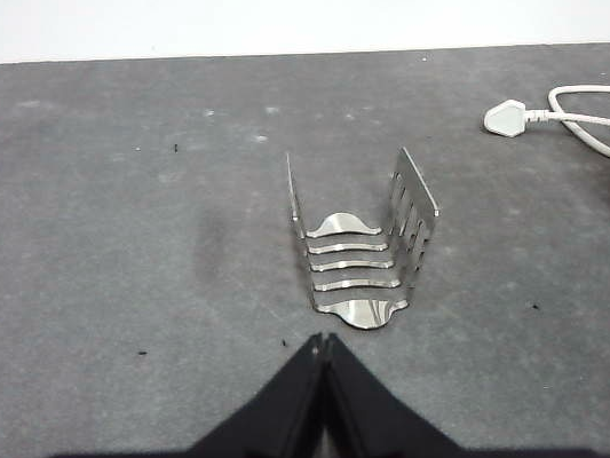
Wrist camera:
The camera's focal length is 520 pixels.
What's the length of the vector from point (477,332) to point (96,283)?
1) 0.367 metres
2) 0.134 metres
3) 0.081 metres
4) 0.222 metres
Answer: 4
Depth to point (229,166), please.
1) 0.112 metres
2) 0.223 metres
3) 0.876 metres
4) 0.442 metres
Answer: 4
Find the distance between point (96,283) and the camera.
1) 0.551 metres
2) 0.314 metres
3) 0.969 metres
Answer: 2
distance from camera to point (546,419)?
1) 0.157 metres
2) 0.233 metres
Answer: 2
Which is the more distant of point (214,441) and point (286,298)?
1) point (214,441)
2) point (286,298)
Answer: 2
